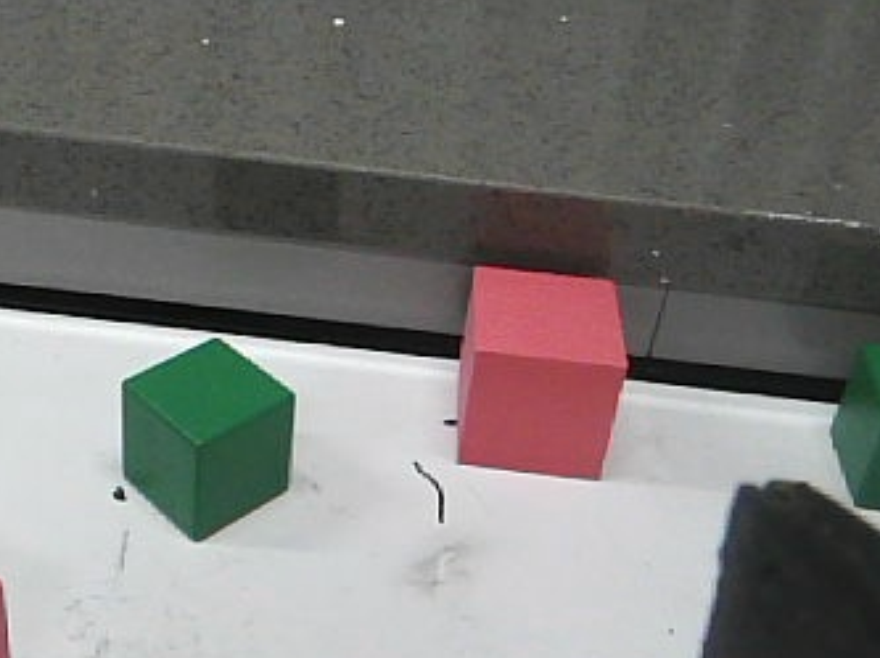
The pink cube seen at (543, 365) measures 6.4 cm across.
The true width of the green cube seen at (207, 418) is 7.2 cm.
In the real scene, the pink cube seen at (543, 365) and the green cube seen at (207, 418) are separated by 13.2 cm, point to point.
In camera coordinates, the green cube seen at (207, 418) has a depth of 47.8 cm.
